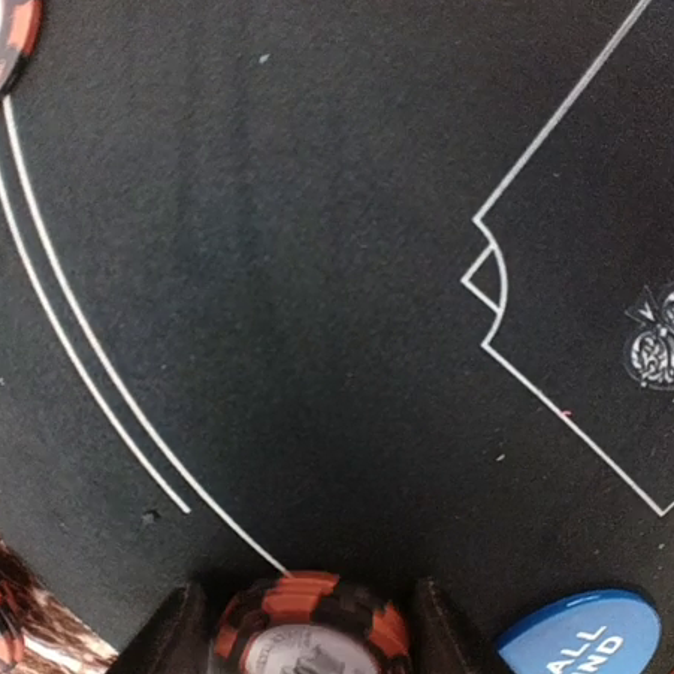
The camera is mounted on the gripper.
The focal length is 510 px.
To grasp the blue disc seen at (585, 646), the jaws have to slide right.
